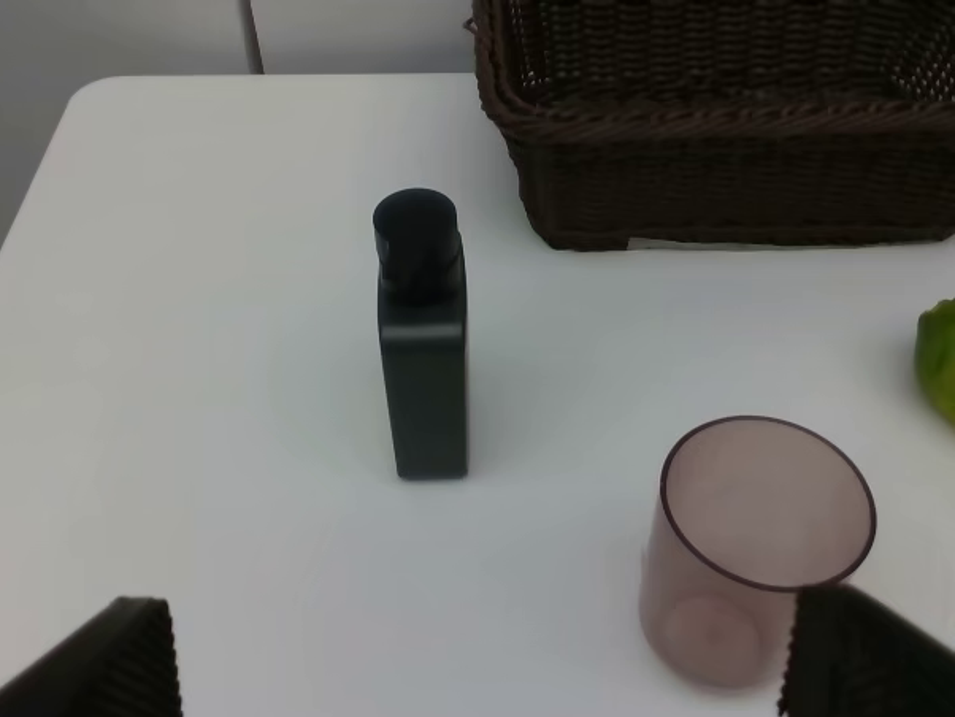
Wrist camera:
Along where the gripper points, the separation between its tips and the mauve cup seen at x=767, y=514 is 20.2 cm.
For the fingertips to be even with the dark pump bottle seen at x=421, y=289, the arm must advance 23.4 cm.
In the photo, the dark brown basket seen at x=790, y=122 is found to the right of the gripper.
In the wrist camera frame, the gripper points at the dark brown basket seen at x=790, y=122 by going up.
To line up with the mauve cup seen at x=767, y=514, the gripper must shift right.
